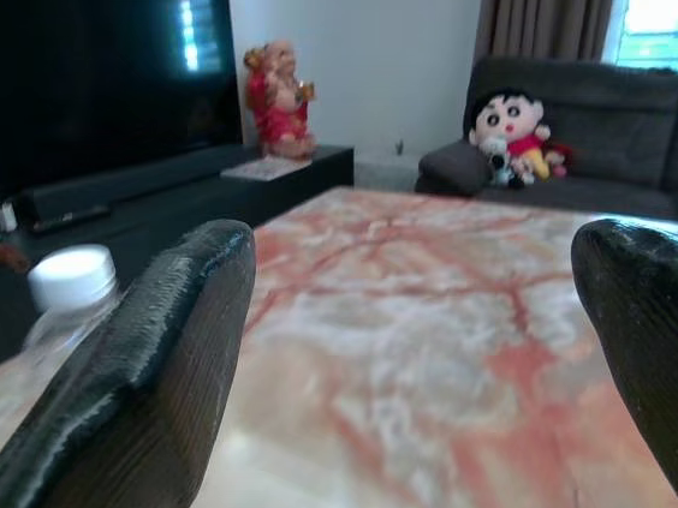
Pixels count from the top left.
[INFO] the point at 670,455 range from camera: 75 mm
[INFO] viewer distance to the point at 471,452: 285 mm
[INFO] lens-to-point at 664,260 distance: 74 mm
[INFO] Distance (the point at 664,260, the point at 477,362): 306 mm
[INFO] the point at 174,364 depth estimate: 61 mm
[INFO] the point at 498,420 distance to camera: 307 mm
[INFO] range to the point at 468,294: 466 mm
[INFO] spatial distance the point at 468,294 to the point at 670,455: 398 mm
